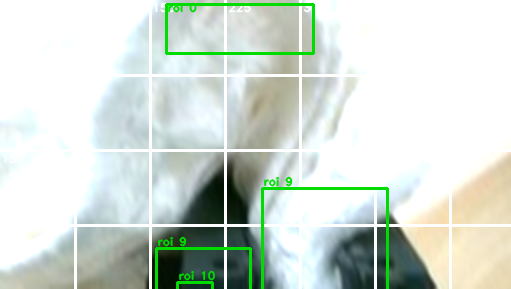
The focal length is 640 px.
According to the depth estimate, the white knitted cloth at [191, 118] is 3.4 in from the camera.
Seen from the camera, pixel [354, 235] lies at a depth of 3.4 in.
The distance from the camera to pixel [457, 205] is 9.3 in.
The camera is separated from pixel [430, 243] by 8.9 in.
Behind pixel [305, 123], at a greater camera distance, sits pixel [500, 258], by 5.3 in.
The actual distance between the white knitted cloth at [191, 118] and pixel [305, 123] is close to 0.6 in.
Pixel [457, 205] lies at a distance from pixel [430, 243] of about 0.8 in.
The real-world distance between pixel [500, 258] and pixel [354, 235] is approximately 6.1 in.
